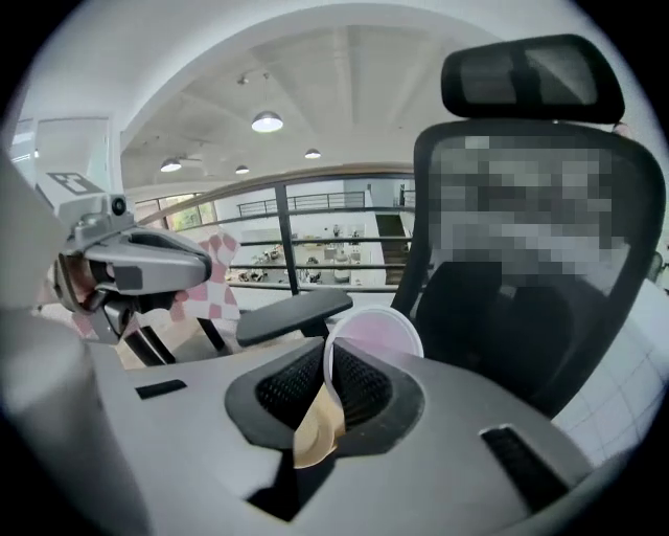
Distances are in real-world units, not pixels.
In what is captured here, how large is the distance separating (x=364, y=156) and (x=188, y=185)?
23.109 feet

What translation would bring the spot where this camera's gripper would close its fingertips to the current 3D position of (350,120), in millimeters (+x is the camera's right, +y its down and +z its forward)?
(842, -5357, 4642)

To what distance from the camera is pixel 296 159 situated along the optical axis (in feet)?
20.12

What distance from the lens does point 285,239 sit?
1.05 meters

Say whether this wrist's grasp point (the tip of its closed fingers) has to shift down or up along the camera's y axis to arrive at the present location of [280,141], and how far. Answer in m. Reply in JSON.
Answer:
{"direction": "up", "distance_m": 5.157}

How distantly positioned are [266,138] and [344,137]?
10.266 feet

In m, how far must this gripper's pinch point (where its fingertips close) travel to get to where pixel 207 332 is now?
1.17

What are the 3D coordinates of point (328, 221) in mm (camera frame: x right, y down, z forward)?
(16, -1948, 7304)

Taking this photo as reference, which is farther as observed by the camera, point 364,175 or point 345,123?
point 345,123

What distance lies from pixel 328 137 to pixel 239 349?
7.34 metres

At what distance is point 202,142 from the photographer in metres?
3.85

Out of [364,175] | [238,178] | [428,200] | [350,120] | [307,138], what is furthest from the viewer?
[238,178]

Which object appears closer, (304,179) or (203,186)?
(304,179)

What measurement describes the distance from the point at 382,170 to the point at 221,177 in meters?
7.54

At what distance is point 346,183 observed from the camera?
677.1 cm

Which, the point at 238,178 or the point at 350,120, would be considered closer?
the point at 350,120

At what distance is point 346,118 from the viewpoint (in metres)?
4.63

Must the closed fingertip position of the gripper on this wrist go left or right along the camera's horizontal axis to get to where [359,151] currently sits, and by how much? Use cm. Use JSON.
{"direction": "right", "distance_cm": 129.1}

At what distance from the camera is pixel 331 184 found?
22.174ft

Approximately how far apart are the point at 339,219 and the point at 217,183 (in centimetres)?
582.9

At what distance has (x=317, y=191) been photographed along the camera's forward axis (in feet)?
22.71

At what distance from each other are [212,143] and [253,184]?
618.3cm

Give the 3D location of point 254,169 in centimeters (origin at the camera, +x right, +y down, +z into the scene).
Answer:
(-340.9, -434.2, 635.7)

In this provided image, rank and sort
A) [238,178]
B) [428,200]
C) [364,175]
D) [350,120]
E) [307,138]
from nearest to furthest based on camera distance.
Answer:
[428,200], [364,175], [350,120], [307,138], [238,178]

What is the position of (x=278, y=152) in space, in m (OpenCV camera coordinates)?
(-2.139, -4.762, 5.886)

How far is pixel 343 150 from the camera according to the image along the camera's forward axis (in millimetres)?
5817

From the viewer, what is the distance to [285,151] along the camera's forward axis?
5879mm
